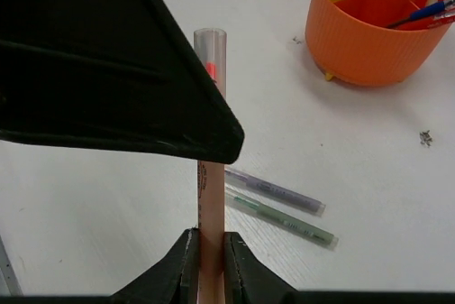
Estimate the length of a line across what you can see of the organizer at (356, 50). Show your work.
Real size ≈ 14.0 cm
Edge pixels: (305, 30), (447, 30)
Size in the image = 447 - 305 = 142 px
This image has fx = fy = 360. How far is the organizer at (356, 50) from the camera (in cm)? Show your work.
Distance from the camera = focal length · real size / size in the image = 360 · 14.0 / 142 = 35.5 cm
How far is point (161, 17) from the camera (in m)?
0.095
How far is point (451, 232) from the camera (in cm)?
34.1
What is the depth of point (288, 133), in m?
0.394
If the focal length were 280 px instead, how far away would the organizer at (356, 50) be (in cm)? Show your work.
Distance from the camera = focal length · real size / size in the image = 280 · 14.0 / 142 = 27.6 cm
